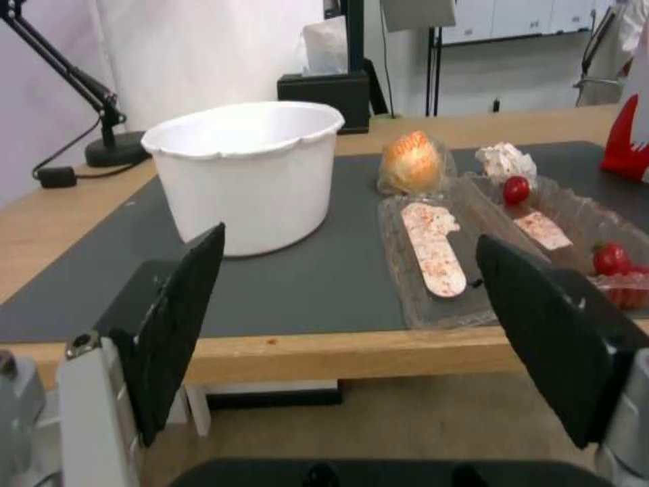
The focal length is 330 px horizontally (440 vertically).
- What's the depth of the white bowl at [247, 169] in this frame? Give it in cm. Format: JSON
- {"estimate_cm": 30.5}
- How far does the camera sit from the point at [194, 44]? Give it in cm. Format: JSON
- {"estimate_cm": 80.3}
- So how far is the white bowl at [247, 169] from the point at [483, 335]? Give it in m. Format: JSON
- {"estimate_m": 0.227}
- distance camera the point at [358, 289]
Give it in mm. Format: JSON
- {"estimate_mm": 303}
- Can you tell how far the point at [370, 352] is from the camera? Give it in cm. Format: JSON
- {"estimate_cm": 25.5}
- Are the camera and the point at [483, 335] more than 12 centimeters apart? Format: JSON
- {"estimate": true}
